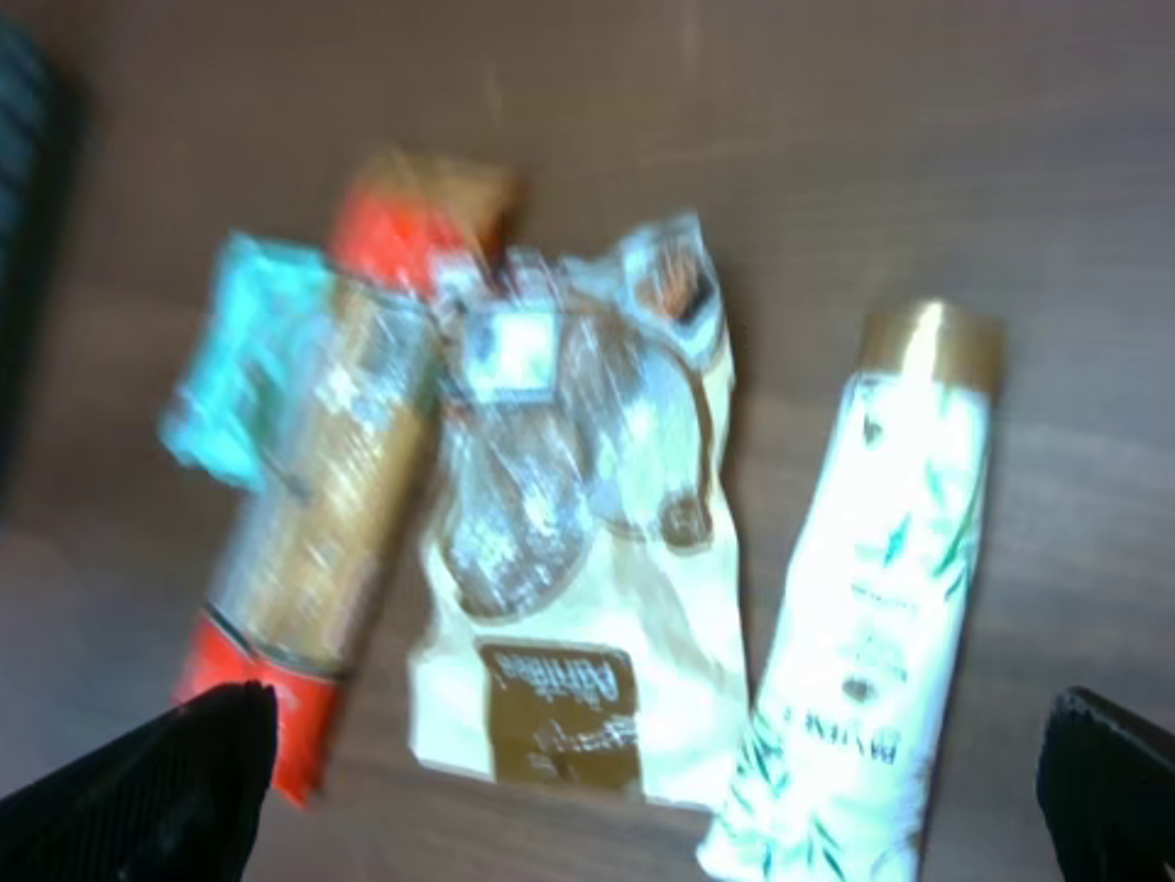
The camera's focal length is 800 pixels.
Along the viewing direction, how far away is the packet @ x=578, y=652? Measure in millimetres. Reply in plain English. About 323 mm.
What is the real-world size of the packet @ x=578, y=652 at its longest? Measure in millimetres. Reply in plain English. About 222 mm.
